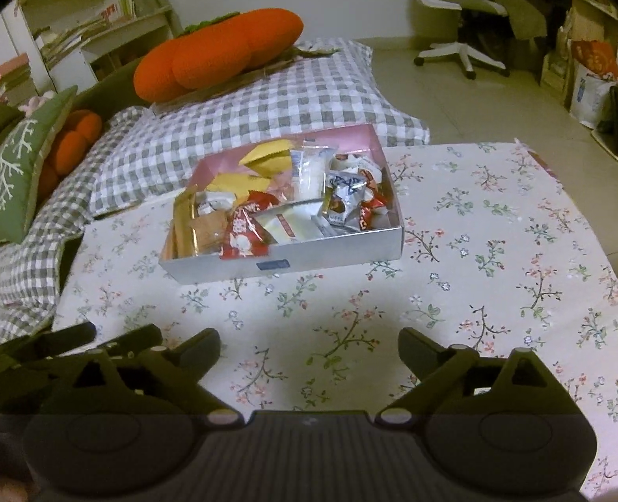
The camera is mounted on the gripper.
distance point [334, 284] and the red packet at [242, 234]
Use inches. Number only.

3.8

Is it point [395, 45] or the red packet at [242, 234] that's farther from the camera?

point [395, 45]

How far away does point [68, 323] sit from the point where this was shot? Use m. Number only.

0.317

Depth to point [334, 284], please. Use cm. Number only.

27.8

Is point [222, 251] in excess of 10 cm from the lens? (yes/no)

Yes.

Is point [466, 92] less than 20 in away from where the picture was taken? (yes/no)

No.

